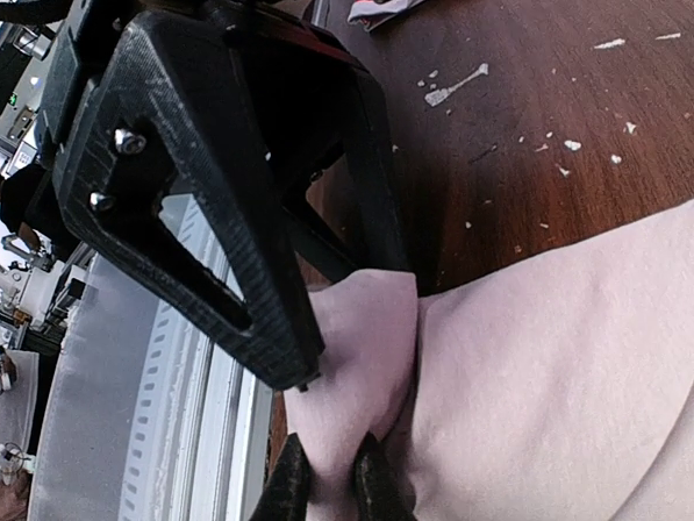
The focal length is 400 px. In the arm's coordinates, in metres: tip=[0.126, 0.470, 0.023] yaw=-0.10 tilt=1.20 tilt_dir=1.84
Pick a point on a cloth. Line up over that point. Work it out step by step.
Cloth: at (550, 411)
Where the gripper would land: (377, 454)
Offset right in the picture ≈ 0.054 m
Offset up in the picture ≈ -0.001 m
Picture right, in the arm's axes = (cos(yaw), sin(yaw)) = (cos(-0.10), sin(-0.10)) = (0.995, -0.100)
Picture up, in the arm's axes = (-sin(yaw), cos(yaw)) = (0.100, 0.995)
Move = offset right * picture right + offset up * picture up = 0.054 * (0.995, -0.100) + (-0.001) * (0.100, 0.995) = (0.054, -0.006) m
New position = tip + move = (0.126, 0.470) + (0.054, -0.006) = (0.180, 0.464) m
Distance to move = sqrt(0.054^2 + (-0.006)^2) = 0.054 m
Lined up already (within 0.02 m)? 0.054 >= 0.02, so no
